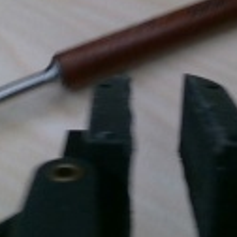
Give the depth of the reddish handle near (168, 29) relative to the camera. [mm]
About 194 mm from the camera.
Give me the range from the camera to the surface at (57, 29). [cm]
Depth: 21.3 cm.
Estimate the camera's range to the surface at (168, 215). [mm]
Approximately 169 mm.
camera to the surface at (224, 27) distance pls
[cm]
Maybe 20.8 cm.
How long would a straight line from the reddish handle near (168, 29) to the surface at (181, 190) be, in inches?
roughly 3.0 in
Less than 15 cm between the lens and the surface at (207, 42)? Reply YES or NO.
NO.
